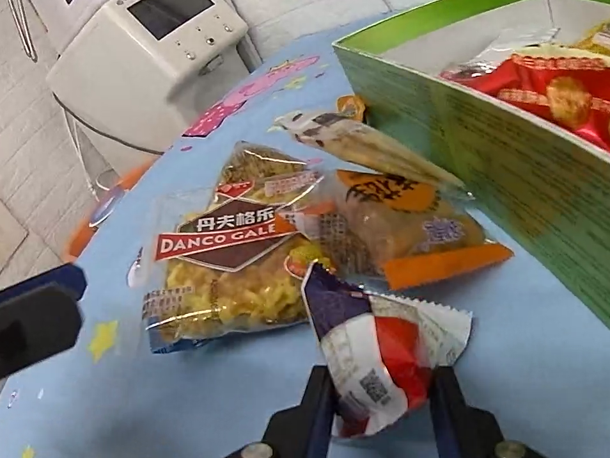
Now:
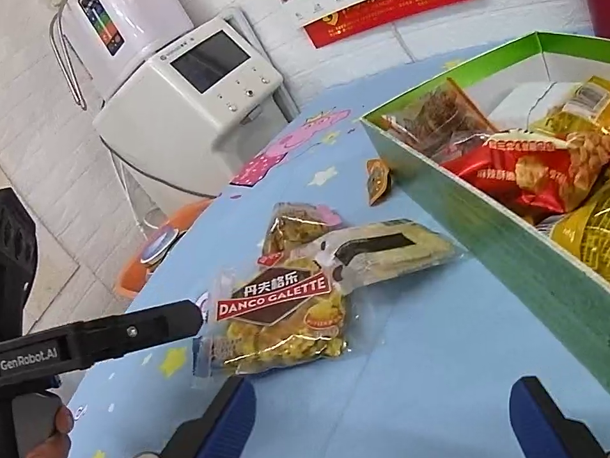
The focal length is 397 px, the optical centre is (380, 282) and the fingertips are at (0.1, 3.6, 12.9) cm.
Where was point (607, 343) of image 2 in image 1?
out of view
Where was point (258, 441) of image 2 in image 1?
[209, 425]
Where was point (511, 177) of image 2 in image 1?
[544, 101]
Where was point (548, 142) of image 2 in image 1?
[596, 59]
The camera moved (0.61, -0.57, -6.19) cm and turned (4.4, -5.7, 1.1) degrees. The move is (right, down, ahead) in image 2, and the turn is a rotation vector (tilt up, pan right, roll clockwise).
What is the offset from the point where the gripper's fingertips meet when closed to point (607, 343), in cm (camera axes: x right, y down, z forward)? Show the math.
Match in image 1: out of view, so can't triangulate
Depth ≈ 12.5 cm
Right of the camera ≈ 8.2 cm
Down from the camera ≈ 2.2 cm
Offset = (right, down, depth) - fingertips = (8.2, 2.2, 12.5) - (0.1, 3.6, 12.9) = (8.1, -1.4, -0.4) cm
Between the fingers? no
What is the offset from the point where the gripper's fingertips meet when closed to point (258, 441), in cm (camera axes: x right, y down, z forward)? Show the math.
Match in image 1: (209, 425)
Lens distortion: too large to triangulate
Depth ≈ 21.3 cm
Right of the camera ≈ -7.2 cm
Down from the camera ≈ 9.4 cm
Offset = (right, down, depth) - fingertips = (-7.2, 9.4, 21.3) - (0.1, 3.6, 12.9) = (-7.3, 5.8, 8.4) cm
Between the fingers? no
